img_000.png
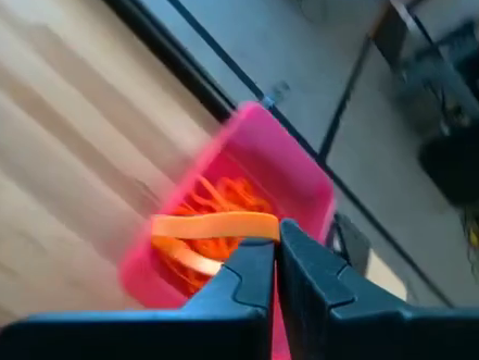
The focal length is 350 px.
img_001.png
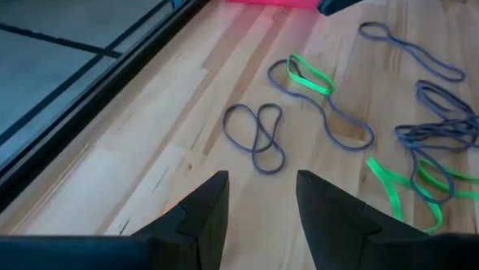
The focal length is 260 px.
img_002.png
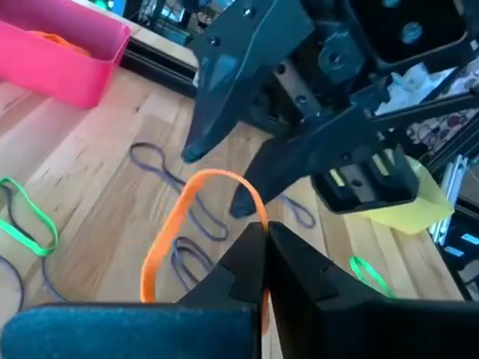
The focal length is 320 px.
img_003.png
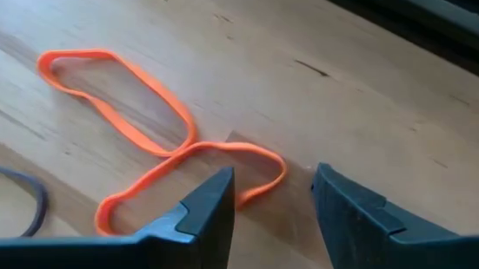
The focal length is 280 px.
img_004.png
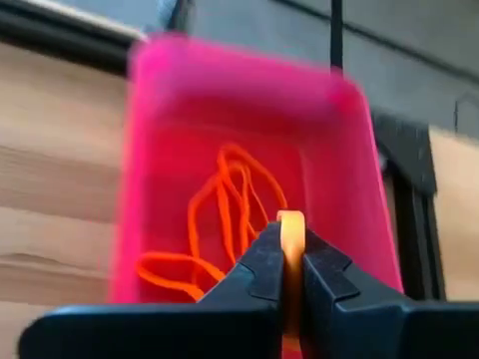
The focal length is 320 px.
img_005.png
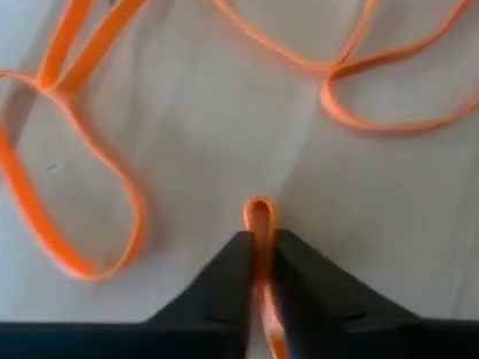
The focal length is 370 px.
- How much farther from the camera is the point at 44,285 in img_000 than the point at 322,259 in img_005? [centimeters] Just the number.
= 13.6
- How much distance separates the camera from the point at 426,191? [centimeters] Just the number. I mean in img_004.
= 23.2
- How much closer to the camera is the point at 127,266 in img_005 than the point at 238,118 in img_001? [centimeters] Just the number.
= 16.3
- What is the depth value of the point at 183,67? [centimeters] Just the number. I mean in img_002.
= 52.0
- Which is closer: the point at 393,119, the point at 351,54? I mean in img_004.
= point at 393,119
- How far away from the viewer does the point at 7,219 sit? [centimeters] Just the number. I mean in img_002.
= 23.9
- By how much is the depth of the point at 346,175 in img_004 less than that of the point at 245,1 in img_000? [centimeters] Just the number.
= 197.1
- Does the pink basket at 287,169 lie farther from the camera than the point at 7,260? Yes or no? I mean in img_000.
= yes
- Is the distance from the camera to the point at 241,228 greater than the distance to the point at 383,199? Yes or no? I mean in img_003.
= yes
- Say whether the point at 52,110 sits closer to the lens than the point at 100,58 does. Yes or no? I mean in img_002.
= yes
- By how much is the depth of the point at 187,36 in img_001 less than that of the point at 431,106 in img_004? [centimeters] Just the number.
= 130.5
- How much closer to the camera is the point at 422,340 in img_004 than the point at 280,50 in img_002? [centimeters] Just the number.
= 10.1
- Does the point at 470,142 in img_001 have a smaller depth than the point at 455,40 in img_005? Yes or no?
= no
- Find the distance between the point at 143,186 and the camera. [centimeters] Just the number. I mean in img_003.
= 11.5
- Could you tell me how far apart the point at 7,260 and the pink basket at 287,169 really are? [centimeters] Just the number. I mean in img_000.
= 24.1
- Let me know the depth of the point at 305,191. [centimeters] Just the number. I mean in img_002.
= 45.5
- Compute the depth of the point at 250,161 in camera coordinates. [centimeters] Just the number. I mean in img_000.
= 35.7
